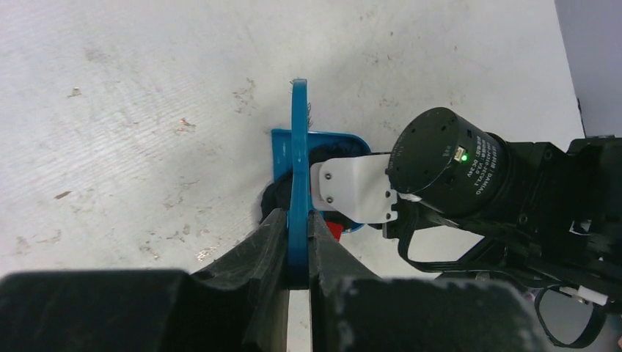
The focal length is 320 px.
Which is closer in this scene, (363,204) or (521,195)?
(521,195)

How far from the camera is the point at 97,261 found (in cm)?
30.2

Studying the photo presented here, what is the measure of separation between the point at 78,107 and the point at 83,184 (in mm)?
70

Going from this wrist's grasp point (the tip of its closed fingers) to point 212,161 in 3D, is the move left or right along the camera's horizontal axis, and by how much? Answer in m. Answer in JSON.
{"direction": "left", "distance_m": 0.096}

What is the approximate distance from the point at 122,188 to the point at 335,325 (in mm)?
327

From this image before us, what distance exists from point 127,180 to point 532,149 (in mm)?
326

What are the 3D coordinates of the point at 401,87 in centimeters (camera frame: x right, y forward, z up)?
(11.9, 40.9, 11.9)

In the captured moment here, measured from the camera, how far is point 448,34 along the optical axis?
427 mm

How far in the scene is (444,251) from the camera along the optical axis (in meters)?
0.469

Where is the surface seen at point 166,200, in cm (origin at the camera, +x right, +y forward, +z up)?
(-14.4, 31.9, -2.1)

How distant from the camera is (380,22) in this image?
38.7 centimetres

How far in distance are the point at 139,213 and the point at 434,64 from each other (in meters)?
0.401

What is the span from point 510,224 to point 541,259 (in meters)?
0.025

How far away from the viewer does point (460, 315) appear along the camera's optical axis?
0.030m

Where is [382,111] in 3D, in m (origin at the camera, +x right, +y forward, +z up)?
(0.093, 0.402, 0.086)

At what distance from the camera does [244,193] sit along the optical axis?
348 mm

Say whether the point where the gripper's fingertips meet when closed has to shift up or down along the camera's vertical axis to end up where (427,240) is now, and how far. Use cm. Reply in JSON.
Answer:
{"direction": "down", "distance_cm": 6.9}

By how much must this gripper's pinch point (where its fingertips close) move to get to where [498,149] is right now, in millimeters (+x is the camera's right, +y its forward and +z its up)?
(107, 21, 33)

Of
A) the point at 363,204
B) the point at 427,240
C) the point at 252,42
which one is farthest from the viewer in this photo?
the point at 427,240

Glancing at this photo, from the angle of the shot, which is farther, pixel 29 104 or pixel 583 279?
pixel 29 104

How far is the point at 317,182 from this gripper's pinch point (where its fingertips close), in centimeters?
12.6

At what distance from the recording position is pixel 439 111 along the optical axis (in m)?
0.182

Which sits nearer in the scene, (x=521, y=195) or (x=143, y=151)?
(x=521, y=195)

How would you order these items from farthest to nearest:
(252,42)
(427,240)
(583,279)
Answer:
(427,240)
(252,42)
(583,279)

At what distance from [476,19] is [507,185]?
1.242 ft

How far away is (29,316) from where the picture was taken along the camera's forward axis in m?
0.030

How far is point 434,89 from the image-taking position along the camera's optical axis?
0.429 m
